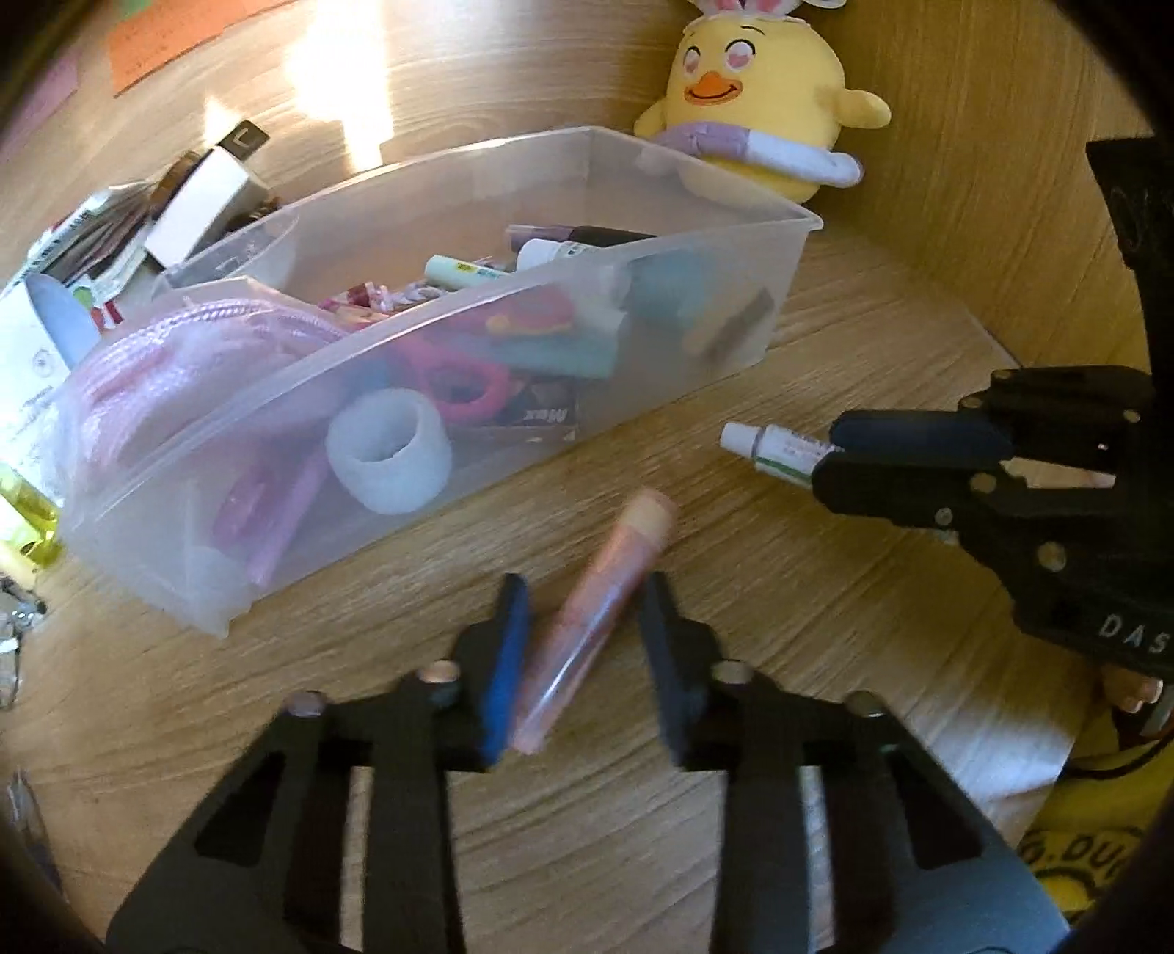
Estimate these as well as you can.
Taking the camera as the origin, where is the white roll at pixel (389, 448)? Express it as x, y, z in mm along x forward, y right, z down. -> (110, -51, -8)
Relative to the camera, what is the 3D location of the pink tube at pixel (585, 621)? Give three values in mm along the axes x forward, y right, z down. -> (115, 0, 37)
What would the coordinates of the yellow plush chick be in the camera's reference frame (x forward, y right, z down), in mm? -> (203, 119, -229)
